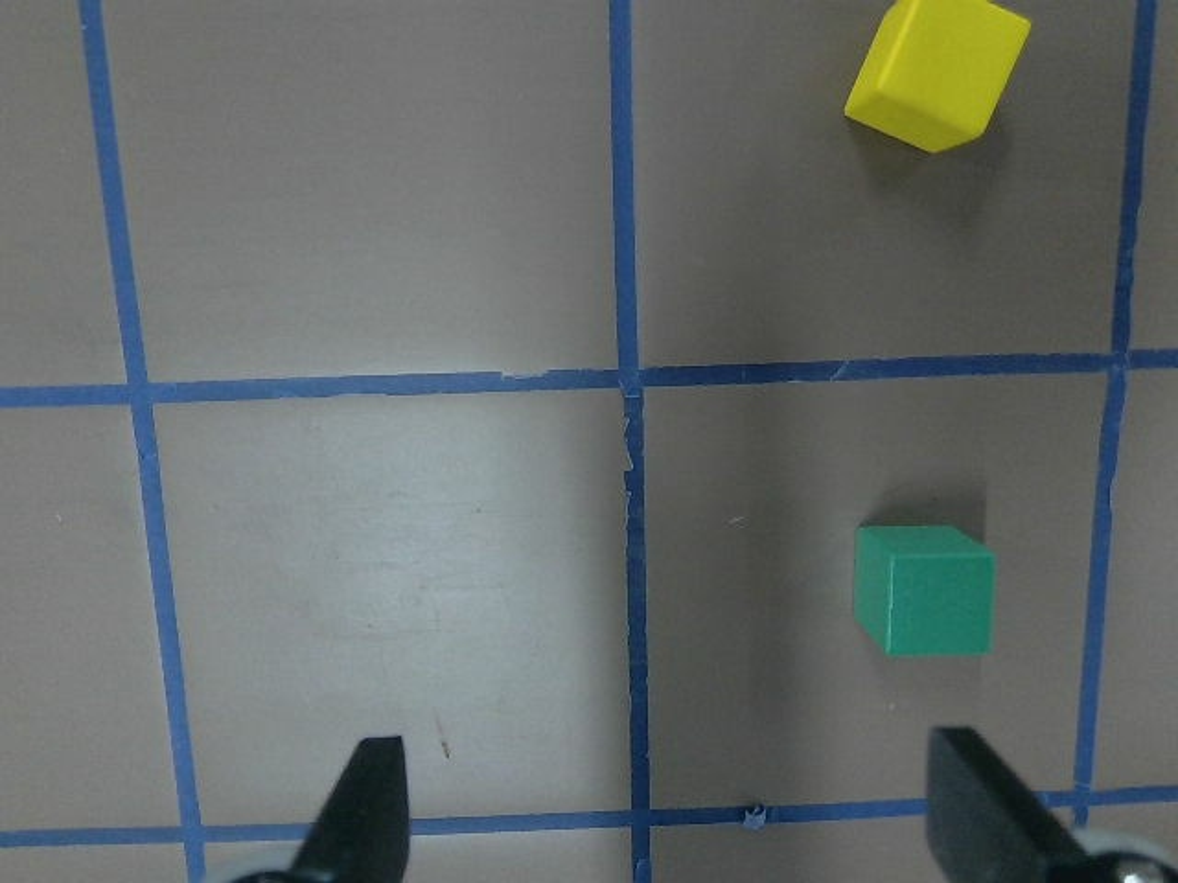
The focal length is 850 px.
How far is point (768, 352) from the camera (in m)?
0.42
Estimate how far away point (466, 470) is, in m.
0.43
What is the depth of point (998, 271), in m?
0.41
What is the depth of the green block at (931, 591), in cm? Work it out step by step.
Physical size: about 6.6 cm
Endpoints: (854, 591), (993, 591)
Size in pixels = 993 - 854 = 139 px
Distance from the camera = focal length * physical size / size in pixels = 850 * 6.6 / 139 = 40.4 cm
